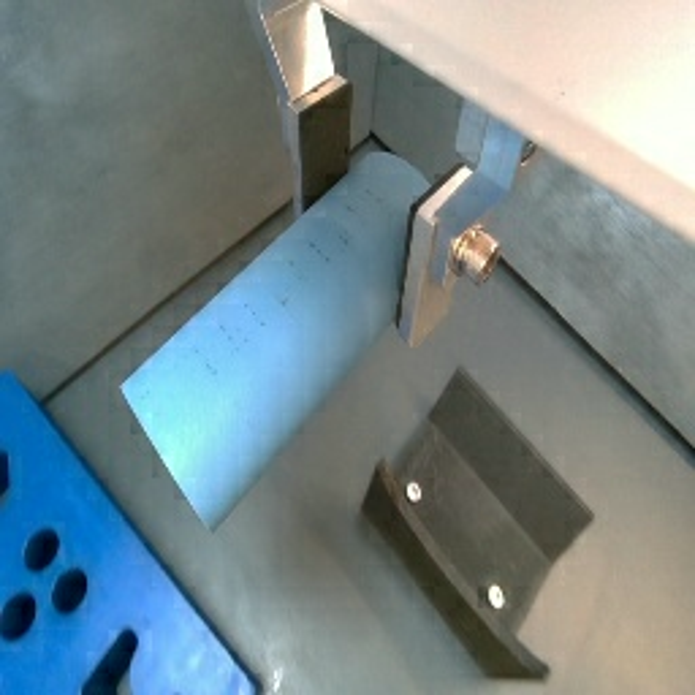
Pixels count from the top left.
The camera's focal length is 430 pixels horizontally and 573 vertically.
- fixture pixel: (484, 517)
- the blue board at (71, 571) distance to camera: 243 mm.
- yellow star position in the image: Not in this picture.
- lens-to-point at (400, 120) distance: 443 mm.
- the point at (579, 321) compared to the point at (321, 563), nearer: The point at (321, 563).
